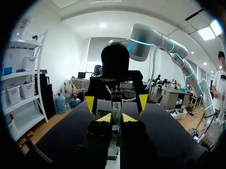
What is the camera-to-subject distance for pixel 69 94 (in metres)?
1.701

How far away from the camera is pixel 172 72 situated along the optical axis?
8.441ft

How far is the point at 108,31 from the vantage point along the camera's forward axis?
222.5 cm

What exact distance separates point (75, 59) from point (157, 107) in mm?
3124

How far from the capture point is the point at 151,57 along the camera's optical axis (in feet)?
8.892

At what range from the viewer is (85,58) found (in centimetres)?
294.3

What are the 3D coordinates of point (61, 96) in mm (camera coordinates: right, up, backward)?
(-1307, -243, -1393)

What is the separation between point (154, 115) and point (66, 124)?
53.4cm

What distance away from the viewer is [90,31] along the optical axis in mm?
2175

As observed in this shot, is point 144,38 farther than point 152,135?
No

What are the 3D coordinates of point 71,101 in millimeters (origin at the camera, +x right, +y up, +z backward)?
(-942, -316, -1317)

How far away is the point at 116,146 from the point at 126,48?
0.213m

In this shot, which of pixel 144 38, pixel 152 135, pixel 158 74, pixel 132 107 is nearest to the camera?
pixel 144 38

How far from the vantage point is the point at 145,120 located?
378mm

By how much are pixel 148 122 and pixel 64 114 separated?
1.792 m

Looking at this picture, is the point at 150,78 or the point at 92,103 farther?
the point at 150,78

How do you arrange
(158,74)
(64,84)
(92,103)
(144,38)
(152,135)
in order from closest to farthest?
(92,103) < (144,38) < (152,135) < (64,84) < (158,74)

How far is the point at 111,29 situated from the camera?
2023 mm

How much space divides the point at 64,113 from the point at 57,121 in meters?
0.370

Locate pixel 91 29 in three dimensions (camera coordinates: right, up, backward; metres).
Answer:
(-0.910, 2.053, -1.988)

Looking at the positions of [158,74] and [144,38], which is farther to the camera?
[158,74]

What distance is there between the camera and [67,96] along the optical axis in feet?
5.087

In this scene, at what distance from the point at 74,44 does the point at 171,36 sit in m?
3.480
